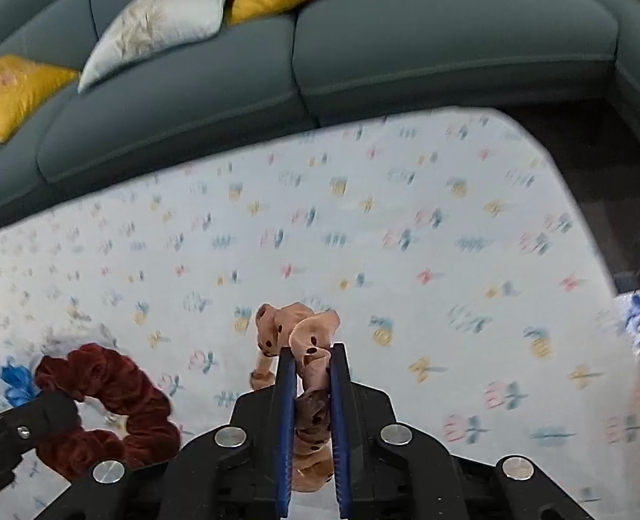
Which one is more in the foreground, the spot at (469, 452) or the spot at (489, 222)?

The spot at (469, 452) is closer to the camera.

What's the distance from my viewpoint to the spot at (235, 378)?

I'd say 24.4 centimetres.

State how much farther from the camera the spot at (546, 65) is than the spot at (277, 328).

About 47.5 centimetres further away.

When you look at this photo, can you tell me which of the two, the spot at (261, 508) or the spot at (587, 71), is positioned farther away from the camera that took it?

It's the spot at (587, 71).

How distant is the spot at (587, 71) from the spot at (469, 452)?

About 80.0 centimetres, straight-line.

